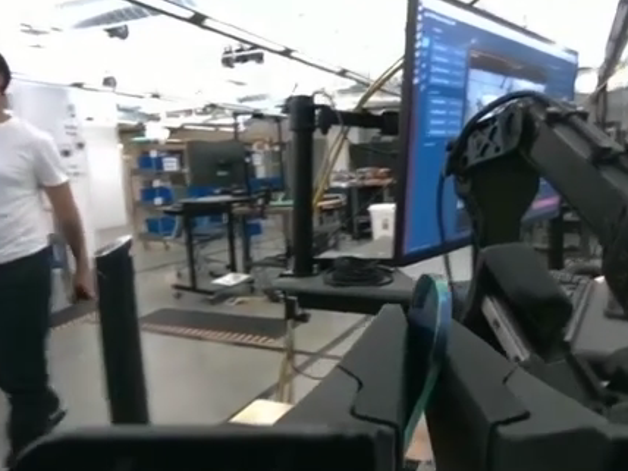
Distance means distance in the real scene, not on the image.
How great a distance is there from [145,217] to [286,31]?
8.564ft

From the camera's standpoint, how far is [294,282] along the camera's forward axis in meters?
1.029

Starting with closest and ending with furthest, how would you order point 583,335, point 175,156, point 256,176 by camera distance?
point 583,335
point 256,176
point 175,156

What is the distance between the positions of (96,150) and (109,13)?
155.4cm

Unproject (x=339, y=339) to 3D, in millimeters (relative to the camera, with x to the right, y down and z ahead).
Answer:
(187, 734, 3346)

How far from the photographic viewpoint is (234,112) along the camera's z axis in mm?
5490

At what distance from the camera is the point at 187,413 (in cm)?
261.0

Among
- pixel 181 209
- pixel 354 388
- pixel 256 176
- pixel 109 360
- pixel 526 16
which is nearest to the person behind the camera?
pixel 354 388

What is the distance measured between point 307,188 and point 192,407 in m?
2.023

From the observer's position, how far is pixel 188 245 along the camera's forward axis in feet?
15.683

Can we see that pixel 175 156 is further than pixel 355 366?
Yes

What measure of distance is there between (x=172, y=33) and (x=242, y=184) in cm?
196.5

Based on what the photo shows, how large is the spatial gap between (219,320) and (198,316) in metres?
0.269

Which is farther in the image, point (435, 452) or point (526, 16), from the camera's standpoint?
point (526, 16)

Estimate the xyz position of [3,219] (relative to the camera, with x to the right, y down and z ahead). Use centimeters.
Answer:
(-118.7, -6.1, 197.2)

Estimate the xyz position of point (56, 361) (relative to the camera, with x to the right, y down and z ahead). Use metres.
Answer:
(-1.751, 0.868, 3.451)

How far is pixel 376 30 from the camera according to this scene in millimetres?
4867

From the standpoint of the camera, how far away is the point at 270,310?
4258 millimetres

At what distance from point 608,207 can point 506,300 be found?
107 mm

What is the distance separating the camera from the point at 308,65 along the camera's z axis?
5.227 meters

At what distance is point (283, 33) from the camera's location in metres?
4.841

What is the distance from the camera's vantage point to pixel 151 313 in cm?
441.4

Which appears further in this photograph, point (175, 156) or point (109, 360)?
point (175, 156)
